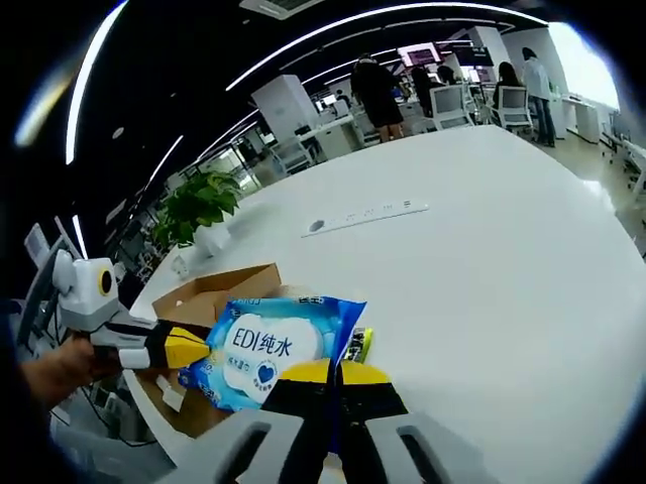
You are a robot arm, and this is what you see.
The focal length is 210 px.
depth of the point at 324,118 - 447 cm.
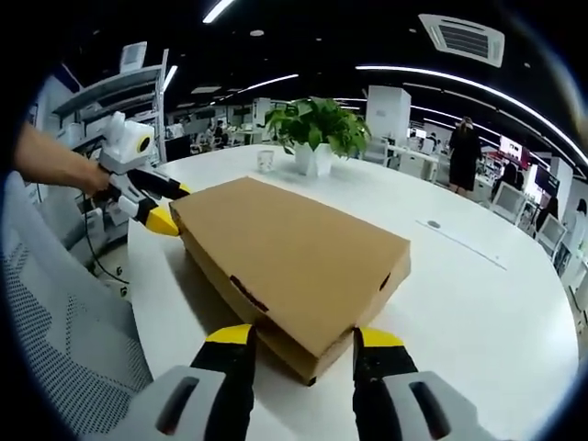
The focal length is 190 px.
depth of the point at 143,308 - 18 cm.
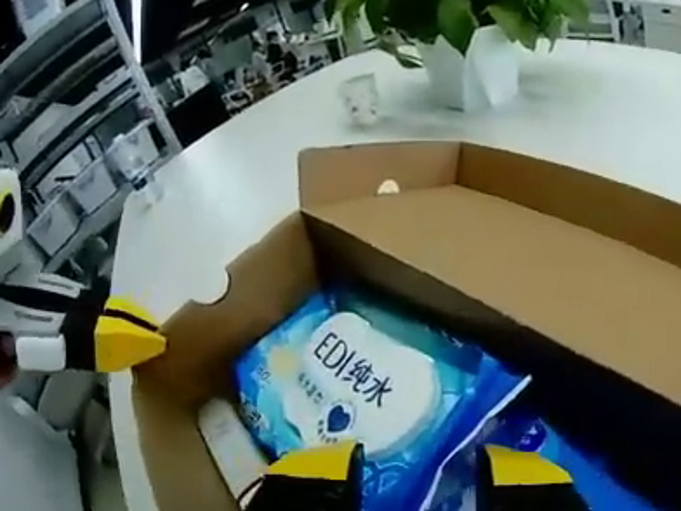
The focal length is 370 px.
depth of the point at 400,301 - 19 cm.
